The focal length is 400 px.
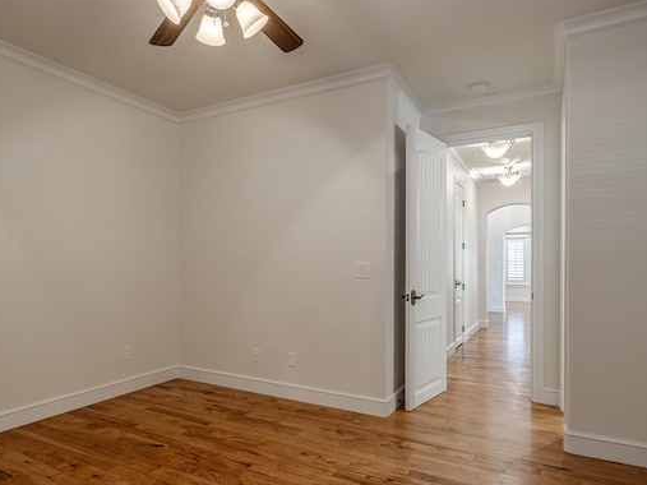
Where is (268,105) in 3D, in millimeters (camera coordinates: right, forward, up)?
(-517, 3817, 1283)

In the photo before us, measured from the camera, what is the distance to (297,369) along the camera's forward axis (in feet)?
11.7

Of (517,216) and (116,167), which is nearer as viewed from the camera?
(116,167)

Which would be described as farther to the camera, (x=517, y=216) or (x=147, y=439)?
(x=517, y=216)

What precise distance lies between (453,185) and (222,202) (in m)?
3.22

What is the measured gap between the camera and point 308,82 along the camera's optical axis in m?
3.55

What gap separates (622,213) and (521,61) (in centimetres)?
144

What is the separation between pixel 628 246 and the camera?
248cm

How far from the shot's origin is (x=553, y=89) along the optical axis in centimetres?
361

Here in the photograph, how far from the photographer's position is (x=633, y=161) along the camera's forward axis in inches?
98.2

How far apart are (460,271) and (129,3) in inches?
197

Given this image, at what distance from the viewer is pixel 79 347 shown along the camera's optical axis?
11.0ft

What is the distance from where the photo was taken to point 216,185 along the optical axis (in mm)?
4116

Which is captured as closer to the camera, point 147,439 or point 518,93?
point 147,439

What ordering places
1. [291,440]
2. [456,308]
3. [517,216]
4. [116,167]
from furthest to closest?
[517,216] → [456,308] → [116,167] → [291,440]

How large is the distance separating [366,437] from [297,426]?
1.73ft

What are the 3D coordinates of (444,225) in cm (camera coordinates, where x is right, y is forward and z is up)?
(121, 402, 17)

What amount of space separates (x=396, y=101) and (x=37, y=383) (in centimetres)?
368

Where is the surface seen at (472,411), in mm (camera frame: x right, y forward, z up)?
(1231, 3256, -1399)

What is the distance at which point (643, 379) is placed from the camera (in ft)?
7.89

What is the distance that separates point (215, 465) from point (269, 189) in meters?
2.34

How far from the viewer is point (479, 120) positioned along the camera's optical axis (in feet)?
12.9

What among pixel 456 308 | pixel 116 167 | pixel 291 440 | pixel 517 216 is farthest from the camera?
pixel 517 216
